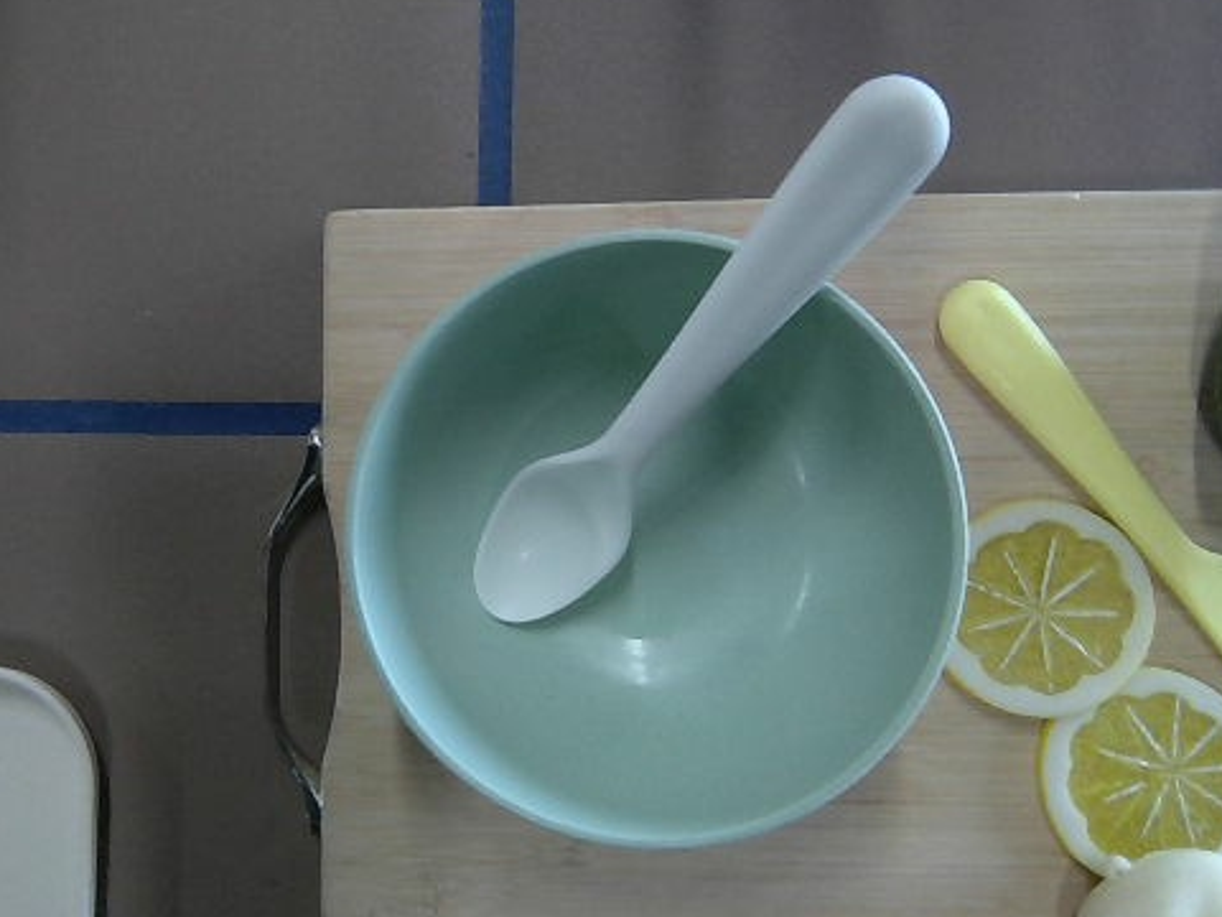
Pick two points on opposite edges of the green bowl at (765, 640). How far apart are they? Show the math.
Actual size ≈ 13.4 cm
Opposite edges: (656, 233), (656, 846)
Apparent size = 846 - 233 = 613 px
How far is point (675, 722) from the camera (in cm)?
29.2
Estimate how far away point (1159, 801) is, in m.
0.32
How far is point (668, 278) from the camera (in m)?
0.28
